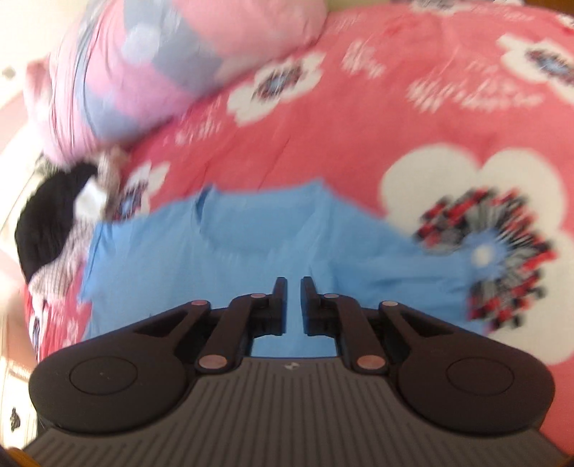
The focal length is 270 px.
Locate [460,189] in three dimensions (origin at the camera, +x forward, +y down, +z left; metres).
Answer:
(0.210, -0.031, -0.155)

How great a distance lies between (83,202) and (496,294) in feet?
2.440

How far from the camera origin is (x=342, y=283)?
21.4cm

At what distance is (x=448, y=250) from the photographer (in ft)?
0.618

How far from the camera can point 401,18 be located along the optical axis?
50.9 centimetres

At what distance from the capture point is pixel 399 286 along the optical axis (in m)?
0.193

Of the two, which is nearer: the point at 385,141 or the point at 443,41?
the point at 385,141

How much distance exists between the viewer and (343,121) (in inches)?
13.51

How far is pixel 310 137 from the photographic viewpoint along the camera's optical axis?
0.356m

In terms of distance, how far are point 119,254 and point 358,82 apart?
52.0 cm

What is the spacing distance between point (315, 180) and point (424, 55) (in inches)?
12.79

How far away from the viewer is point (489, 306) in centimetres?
15.0

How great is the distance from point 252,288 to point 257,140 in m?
0.254

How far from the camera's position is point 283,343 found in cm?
21.0

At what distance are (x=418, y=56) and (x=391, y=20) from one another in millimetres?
304

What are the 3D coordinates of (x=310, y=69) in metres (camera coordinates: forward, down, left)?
(0.499, -0.327, -0.040)

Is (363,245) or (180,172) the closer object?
(363,245)

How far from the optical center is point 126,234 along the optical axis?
0.440 metres

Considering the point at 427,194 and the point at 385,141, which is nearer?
the point at 427,194

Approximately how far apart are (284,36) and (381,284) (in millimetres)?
618

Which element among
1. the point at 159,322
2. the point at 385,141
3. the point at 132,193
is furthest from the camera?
the point at 132,193

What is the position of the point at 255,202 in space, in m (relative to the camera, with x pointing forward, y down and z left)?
(0.319, -0.025, 0.044)

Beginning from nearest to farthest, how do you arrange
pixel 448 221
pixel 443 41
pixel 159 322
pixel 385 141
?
1. pixel 159 322
2. pixel 448 221
3. pixel 385 141
4. pixel 443 41
